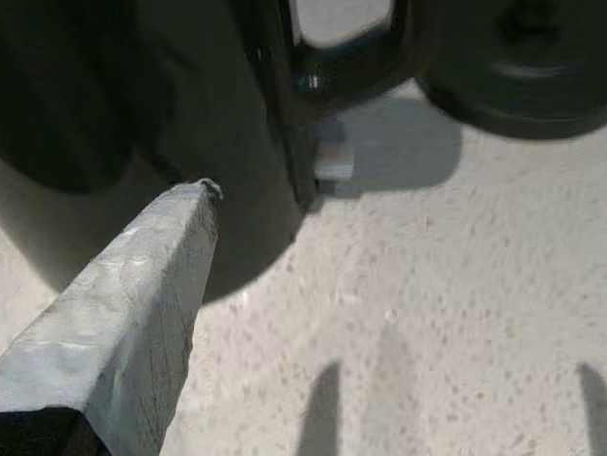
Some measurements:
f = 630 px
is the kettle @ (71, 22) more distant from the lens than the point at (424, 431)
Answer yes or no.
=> no
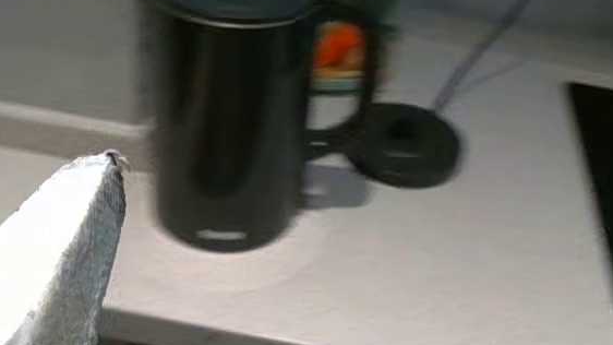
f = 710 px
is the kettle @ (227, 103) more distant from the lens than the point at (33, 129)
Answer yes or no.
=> no
